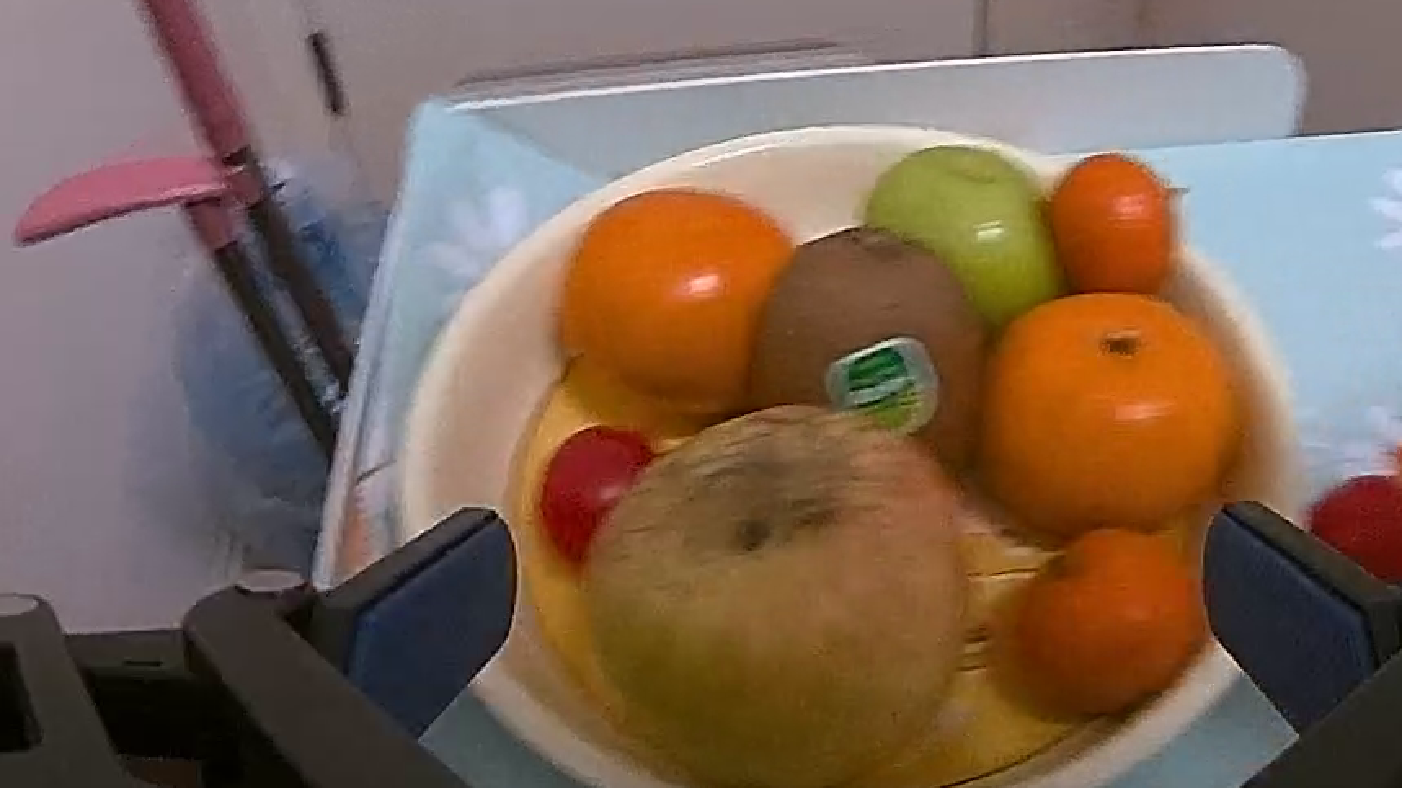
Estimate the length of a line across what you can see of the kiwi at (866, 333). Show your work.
Real span ≈ 4.7 cm
Opposite edges: (767, 303), (982, 369)
Span in pixels = √((982 − 767)² + (369 − 303)²) = 225 px
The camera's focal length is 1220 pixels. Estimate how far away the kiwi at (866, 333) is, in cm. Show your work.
Depth = focal length × real span ÷ span in pixels = 1220 × 4.7 ÷ 225 = 25.5 cm
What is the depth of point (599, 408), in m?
0.30
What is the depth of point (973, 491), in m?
0.28
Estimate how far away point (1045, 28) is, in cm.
139.9
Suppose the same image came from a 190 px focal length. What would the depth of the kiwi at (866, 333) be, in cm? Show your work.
Depth = focal length × real span ÷ span in pixels = 190 × 4.7 ÷ 225 = 4.0 cm
